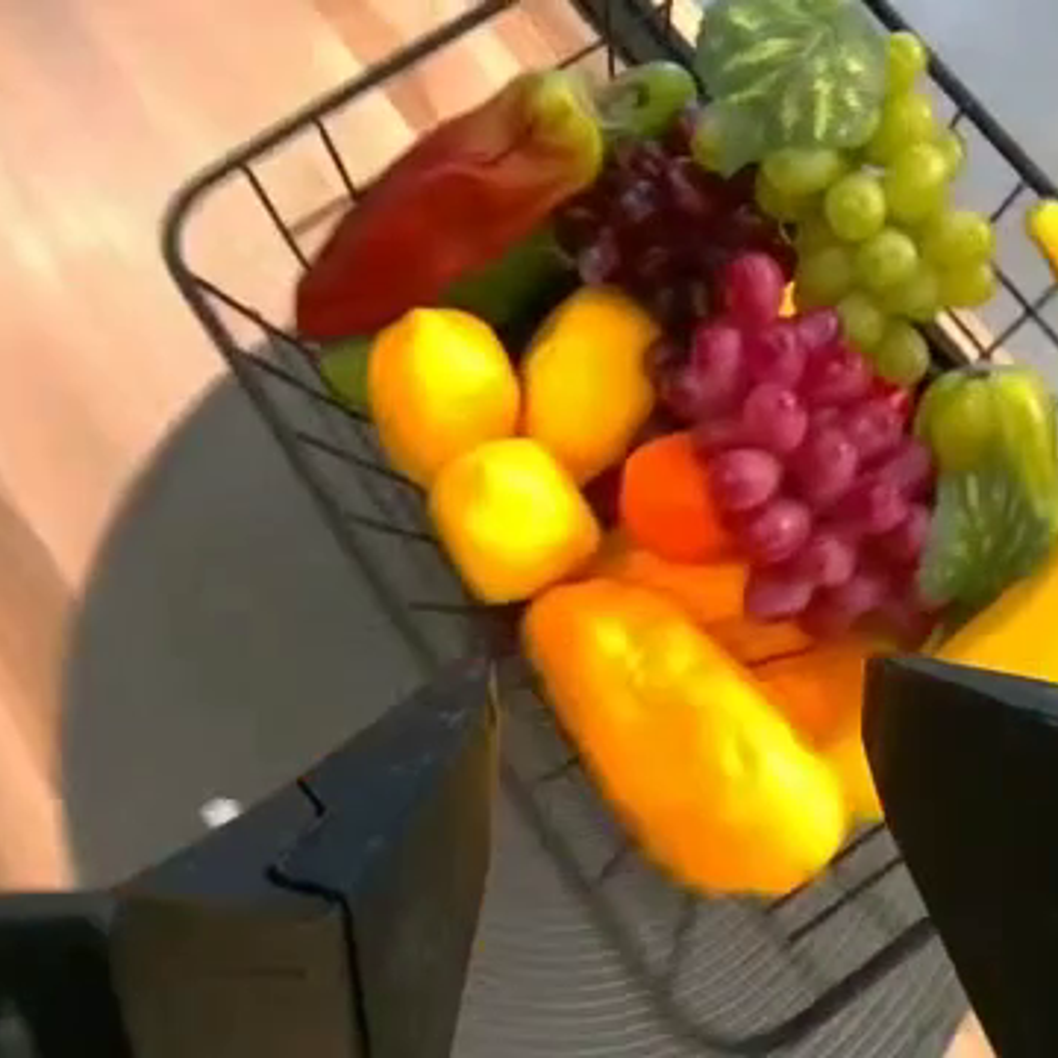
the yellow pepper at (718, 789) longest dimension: 11.0 cm.
